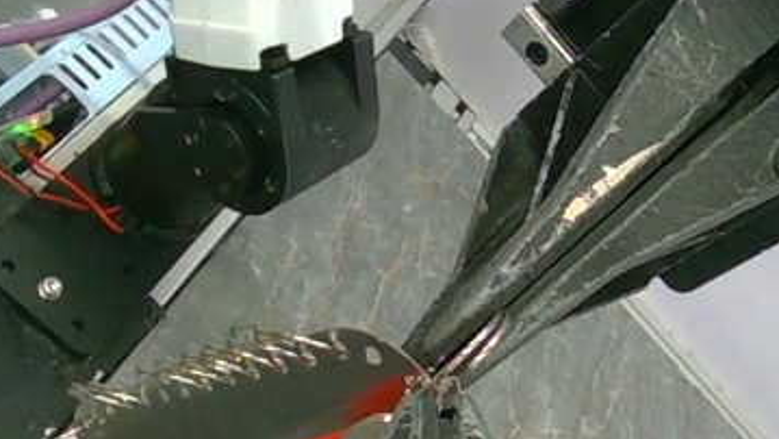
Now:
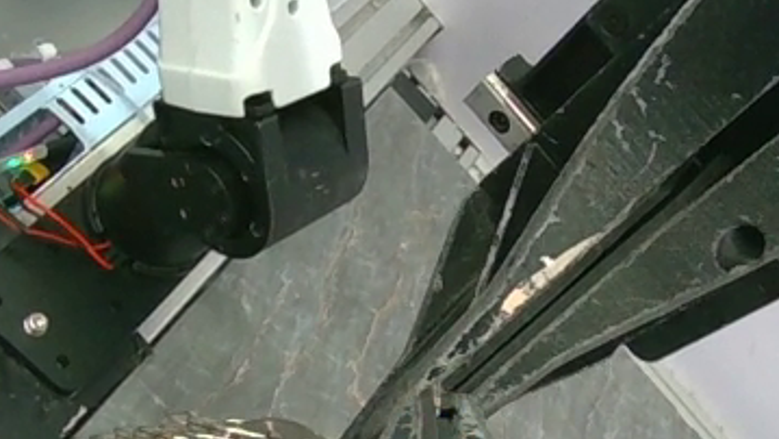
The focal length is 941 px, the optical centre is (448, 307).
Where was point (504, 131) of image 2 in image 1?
[542, 63]
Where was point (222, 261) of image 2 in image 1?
[233, 222]
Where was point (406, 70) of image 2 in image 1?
[401, 35]
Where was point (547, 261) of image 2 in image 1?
[608, 170]
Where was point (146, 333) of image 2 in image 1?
[159, 296]
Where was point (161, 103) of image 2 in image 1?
[173, 59]
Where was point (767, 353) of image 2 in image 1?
[765, 309]
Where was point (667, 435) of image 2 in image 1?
[670, 393]
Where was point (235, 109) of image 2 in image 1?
[251, 62]
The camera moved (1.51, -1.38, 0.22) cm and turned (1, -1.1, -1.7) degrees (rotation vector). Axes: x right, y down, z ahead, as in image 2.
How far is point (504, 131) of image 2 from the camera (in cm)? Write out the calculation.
Match in image 1: (542, 63)
Lens distortion: small
With the camera's turn undone = (542, 63) rotated by (-1, 1.1, 1.7) degrees = (567, 83)
Shift in x = 567 - 504 = 63 px
Pixels from centre = 567 - 448 = 119 px
Depth = (focal length · move right - pixels from centre · move ahead) / shift = (941 · 1.51 - 119 · 0.22) / 63 = (1420.91 - 26.18) / 63 = 1394.73 / 63 = 22.1 cm
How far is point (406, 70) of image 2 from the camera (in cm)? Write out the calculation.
Match in image 1: (401, 35)
Lens distortion: small
With the camera's turn undone = (401, 35) rotated by (-1, 1.1, 1.7) degrees = (427, 52)
Shift in x = 427 - 406 = 21 px
Pixels from centre = 427 - 448 = -21 px
Depth = (focal length · move right - pixels from centre · move ahead) / shift = (941 · 1.51 - (-21) · 0.22) / 21 = (1420.91 - (-4.62)) / 21 = 1425.53 / 21 = 67.9 cm
